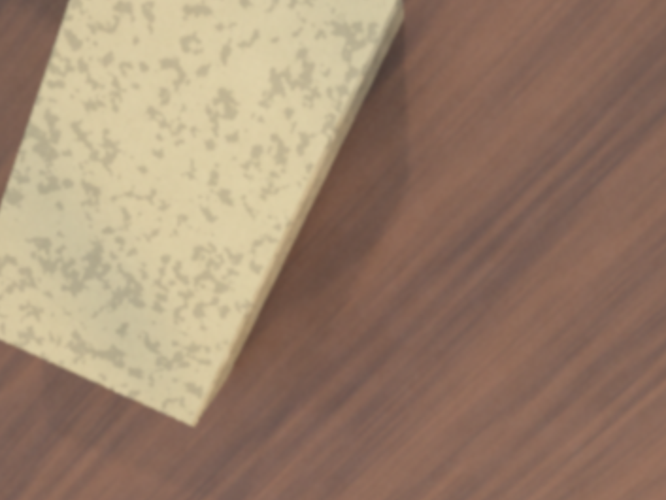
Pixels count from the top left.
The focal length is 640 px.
How much farther than the box at pixel [176, 140] is the spot at pixel [134, 431] from the camera? Round it.
Answer: The spot at pixel [134, 431] is more remote from the camera than the box at pixel [176, 140] by 5 centimeters.
Of the two, the spot at pixel [380, 457] and the spot at pixel [640, 29], which one is farther back?
Answer: From the camera's viewpoint, the farther of the spot at pixel [380, 457] and the spot at pixel [640, 29] is the spot at pixel [380, 457].
How much distance separates the camera from the spot at pixel [327, 0]? Round it.
Answer: The spot at pixel [327, 0] lies at roughly 13 centimeters from the camera.
depth of the spot at pixel [346, 382]
Round it.
Answer: From the lens, the spot at pixel [346, 382] is about 18 centimeters away.
How far is the spot at pixel [402, 219] from me, looking through this camera? Round it.
Answer: Along the camera's viewing axis, the spot at pixel [402, 219] is 17 centimeters out.
How much distance separates the camera from the spot at pixel [317, 391]? Round it.
Answer: The spot at pixel [317, 391] sits 18 centimeters from the camera.
